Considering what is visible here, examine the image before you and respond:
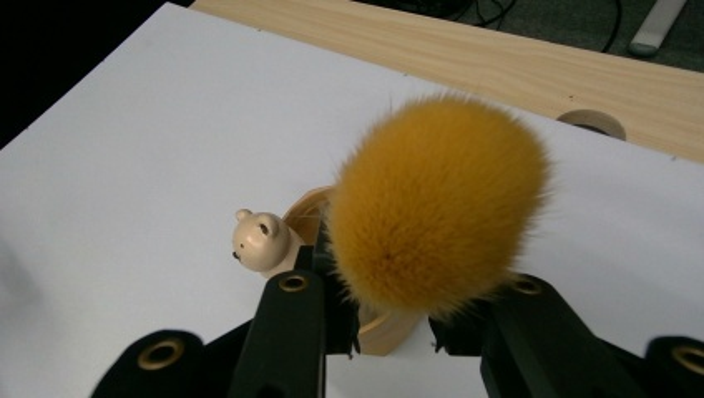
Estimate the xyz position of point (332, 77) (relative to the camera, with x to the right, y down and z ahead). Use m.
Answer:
(-0.017, -0.114, 0.339)

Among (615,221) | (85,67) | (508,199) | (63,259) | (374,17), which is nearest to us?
(508,199)

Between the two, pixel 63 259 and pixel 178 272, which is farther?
pixel 63 259

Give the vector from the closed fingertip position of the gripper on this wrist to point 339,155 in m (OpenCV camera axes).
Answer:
(-0.018, -0.042, 0.180)

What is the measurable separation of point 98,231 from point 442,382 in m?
0.318

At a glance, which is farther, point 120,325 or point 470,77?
point 470,77

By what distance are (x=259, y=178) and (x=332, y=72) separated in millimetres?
125

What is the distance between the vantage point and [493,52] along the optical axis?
1.087 feet

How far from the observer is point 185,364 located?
5.7cm

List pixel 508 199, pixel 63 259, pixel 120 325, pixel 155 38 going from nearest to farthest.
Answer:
pixel 508 199
pixel 120 325
pixel 63 259
pixel 155 38

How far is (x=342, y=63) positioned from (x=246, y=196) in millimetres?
157

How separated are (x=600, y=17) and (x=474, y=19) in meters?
0.398

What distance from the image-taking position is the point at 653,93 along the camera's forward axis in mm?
271

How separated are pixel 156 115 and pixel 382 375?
1.138 ft

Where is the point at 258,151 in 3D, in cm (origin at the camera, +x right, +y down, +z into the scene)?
(-8.2, -4.1, 31.9)

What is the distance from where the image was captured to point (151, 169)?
346 millimetres

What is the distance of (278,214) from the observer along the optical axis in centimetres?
28.1

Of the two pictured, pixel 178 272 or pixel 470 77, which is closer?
pixel 178 272

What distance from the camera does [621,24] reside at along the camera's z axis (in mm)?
1131

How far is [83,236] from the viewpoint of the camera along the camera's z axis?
33.1 cm

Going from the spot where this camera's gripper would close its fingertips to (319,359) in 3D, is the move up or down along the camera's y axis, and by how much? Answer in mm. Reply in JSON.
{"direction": "down", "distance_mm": 18}

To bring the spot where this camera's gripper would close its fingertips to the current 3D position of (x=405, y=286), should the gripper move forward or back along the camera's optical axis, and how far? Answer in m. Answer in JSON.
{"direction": "back", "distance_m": 0.051}

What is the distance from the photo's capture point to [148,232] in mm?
310

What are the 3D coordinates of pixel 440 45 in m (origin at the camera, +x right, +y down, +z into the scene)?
(0.088, -0.150, 0.353)

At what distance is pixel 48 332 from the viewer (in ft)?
0.955

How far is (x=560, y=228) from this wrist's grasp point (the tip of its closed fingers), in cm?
16.3
